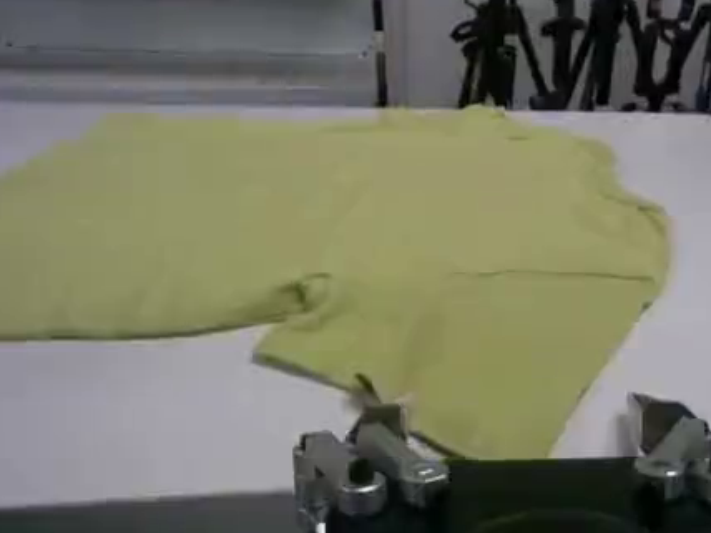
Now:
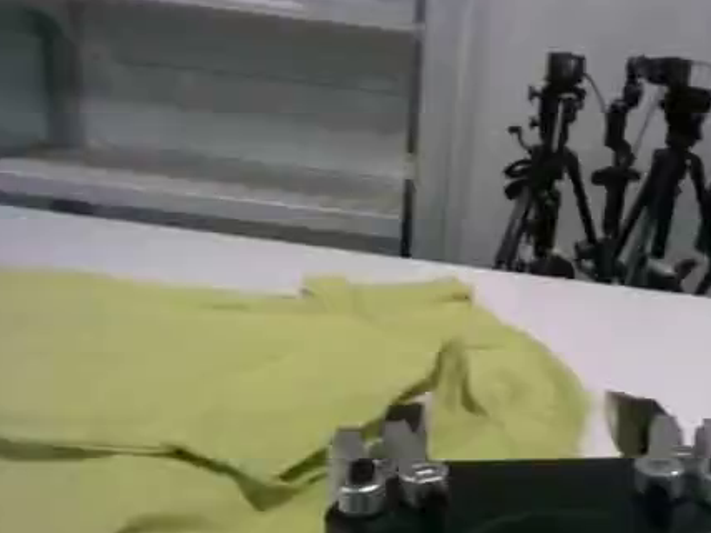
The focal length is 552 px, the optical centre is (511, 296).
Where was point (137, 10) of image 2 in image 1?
out of view
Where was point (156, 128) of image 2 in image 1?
[73, 23]
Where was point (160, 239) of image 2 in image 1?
[202, 114]
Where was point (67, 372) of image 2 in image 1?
[238, 197]
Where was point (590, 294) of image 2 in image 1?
[580, 119]
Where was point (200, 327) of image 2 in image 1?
[304, 164]
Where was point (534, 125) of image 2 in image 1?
out of view
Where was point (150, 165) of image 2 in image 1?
[86, 64]
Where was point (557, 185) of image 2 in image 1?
[509, 40]
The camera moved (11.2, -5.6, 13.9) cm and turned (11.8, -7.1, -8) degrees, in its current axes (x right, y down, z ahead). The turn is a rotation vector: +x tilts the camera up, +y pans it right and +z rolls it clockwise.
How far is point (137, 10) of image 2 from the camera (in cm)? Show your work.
Match in image 1: out of view, so can't triangulate
Depth by eye ≈ 127.6 cm
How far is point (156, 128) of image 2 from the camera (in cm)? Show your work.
Match in image 1: (73, 23)
Lens distortion: small
Corrected for the turn = (73, 23) rotated by (-11.8, 7.1, 8) degrees = (231, 124)
Disparity in x = 231 - 156 = 75 px
Pixels from centre = 231 - 511 = -280 px
Depth = (focal length · move right - pixels from centre · move ahead) / disparity = (552 · 11.2 - (-280) · 13.9) / 75 = (6182.4 - (-3892)) / 75 = 10074.4 / 75 = 134.3 cm
